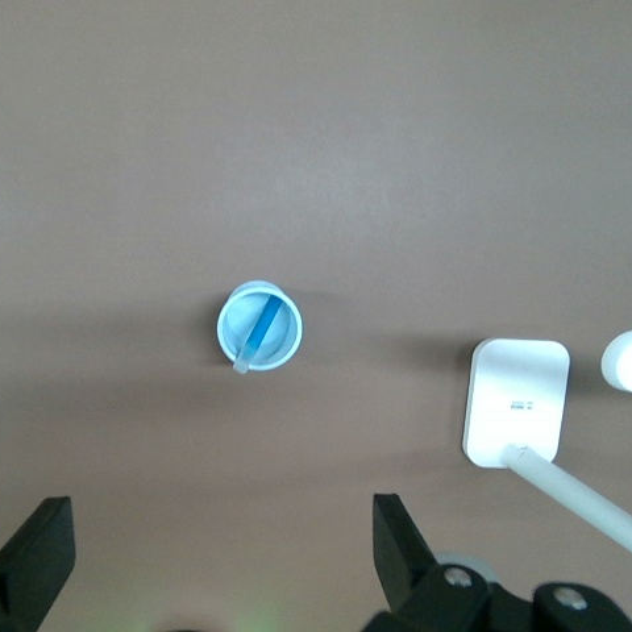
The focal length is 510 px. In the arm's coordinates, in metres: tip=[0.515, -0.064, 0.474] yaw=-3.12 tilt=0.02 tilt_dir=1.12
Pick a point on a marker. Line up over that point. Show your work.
Marker: pixel (260, 329)
Where the gripper would land: (248, 314)
Gap right in the picture ≈ 0.014 m
Gap up in the picture ≈ -0.011 m
Picture right, in the arm's axes = (cos(yaw), sin(yaw)) = (cos(-3.12), sin(-3.12)) = (-1.000, -0.022)
Picture up, in the arm's axes = (-sin(yaw), cos(yaw)) = (0.022, -1.000)
Move = gap right * picture right + gap up * picture up = 0.014 * (-1.000, -0.022) + (-0.011) * (0.022, -1.000) = (-0.014, 0.011) m
Target = tip + move = (0.515, -0.064) + (-0.014, 0.011) = (0.501, -0.053) m
Length of the move = sqrt((-0.014)^2 + 0.011^2) = 0.018 m
Lined up before the move (within 0.02 m)? 0.018 < 0.02, so yes
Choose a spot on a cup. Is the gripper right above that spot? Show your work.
Cup: pixel (281, 345)
Where the gripper would land: (248, 314)
Gap right in the picture ≈ 0.037 m
Gap up in the picture ≈ -0.032 m
Picture right, in the arm's axes = (cos(yaw), sin(yaw)) = (cos(-3.12), sin(-3.12)) = (-1.000, -0.022)
Picture up, in the arm's axes = (-sin(yaw), cos(yaw)) = (0.022, -1.000)
Move = gap right * picture right + gap up * picture up = 0.037 * (-1.000, -0.022) + (-0.032) * (0.022, -1.000) = (-0.038, 0.031) m
Target = tip + move = (0.515, -0.064) + (-0.038, 0.031) = (0.477, -0.033) m
Length of the move = sqrt((-0.038)^2 + 0.031^2) = 0.049 m
Lined up (within 0.02 m)? 0.049 >= 0.02, so no
